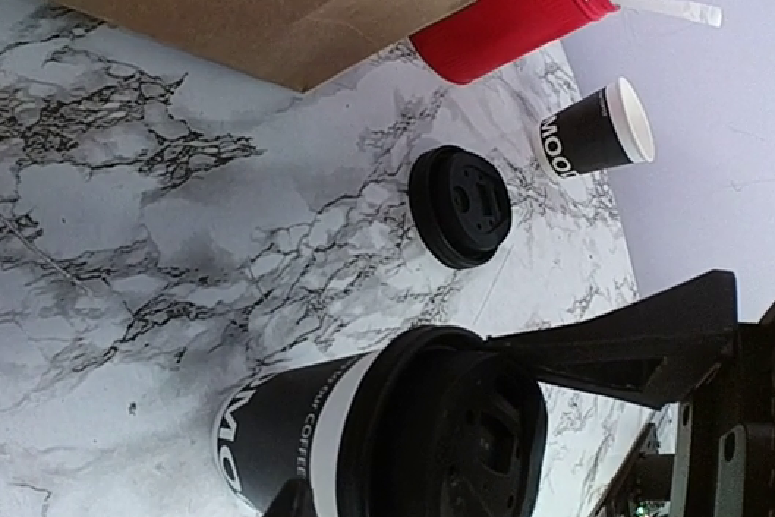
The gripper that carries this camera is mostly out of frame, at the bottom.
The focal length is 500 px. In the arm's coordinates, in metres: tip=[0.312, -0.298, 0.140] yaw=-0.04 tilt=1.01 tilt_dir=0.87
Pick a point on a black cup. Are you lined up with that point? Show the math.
Black cup: pixel (378, 425)
Spot straight below the gripper: (160, 438)
Error right in the picture ≈ 0.017 m
Error up in the picture ≈ 0.015 m
Picture right, in the arm's axes = (cos(yaw), sin(yaw)) = (cos(-0.04), sin(-0.04)) = (0.999, -0.040)
Picture up, in the arm's axes = (-sin(yaw), cos(yaw)) = (0.040, 0.999)
Move = error right × picture right + error up × picture up = 0.017 × (0.999, -0.040) + 0.015 × (0.040, 0.999) = (0.018, 0.014) m
Goal = tip + move = (0.312, -0.298) + (0.018, 0.014) = (0.330, -0.284) m
Length of the move = √(0.018² + 0.014²) = 0.023 m
Lined up (within 0.02 m)? 0.023 ≥ 0.02, so no
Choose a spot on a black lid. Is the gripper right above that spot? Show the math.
Black lid: pixel (459, 198)
Spot straight below the gripper: (160, 438)
Error right in the picture ≈ 0.180 m
Error up in the picture ≈ 0.147 m
Picture right, in the arm's axes = (cos(yaw), sin(yaw)) = (cos(-0.04), sin(-0.04)) = (0.999, -0.040)
Picture up, in the arm's axes = (-sin(yaw), cos(yaw)) = (0.040, 0.999)
Move = error right × picture right + error up × picture up = 0.180 × (0.999, -0.040) + 0.147 × (0.040, 0.999) = (0.186, 0.140) m
Goal = tip + move = (0.312, -0.298) + (0.186, 0.140) = (0.498, -0.158) m
Length of the move = √(0.186² + 0.140²) = 0.233 m
Lined up (within 0.02 m)? 0.233 ≥ 0.02, so no
